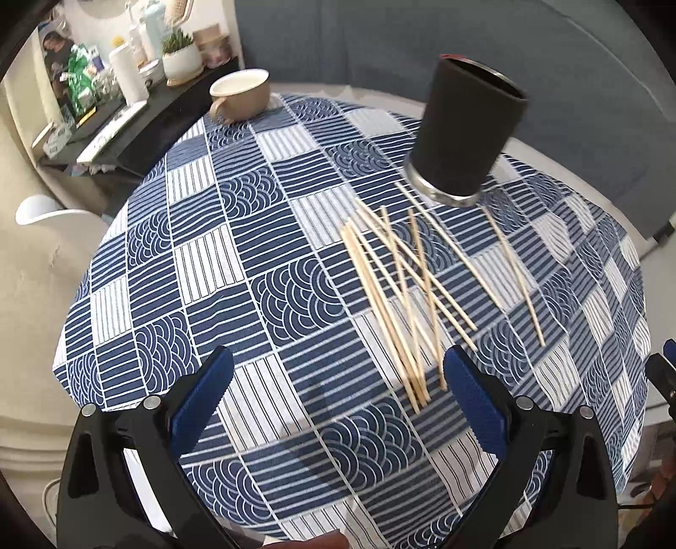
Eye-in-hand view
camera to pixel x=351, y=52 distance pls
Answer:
34.5 centimeters
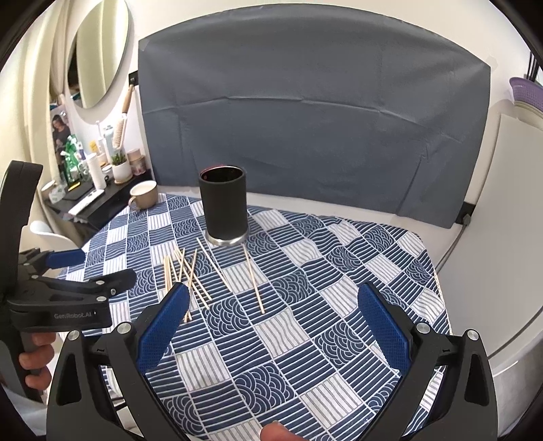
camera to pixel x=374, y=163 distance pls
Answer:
52.9 centimeters
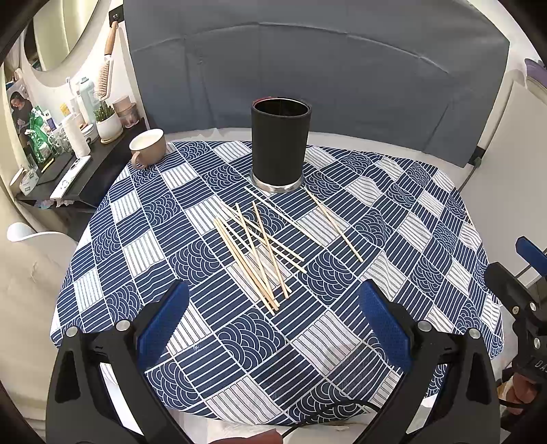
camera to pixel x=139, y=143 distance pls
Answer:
43.6 centimeters
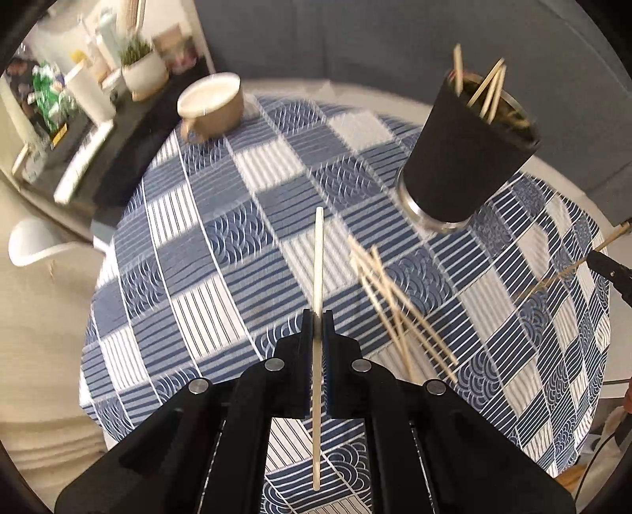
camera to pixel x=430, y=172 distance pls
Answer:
21.7 centimeters
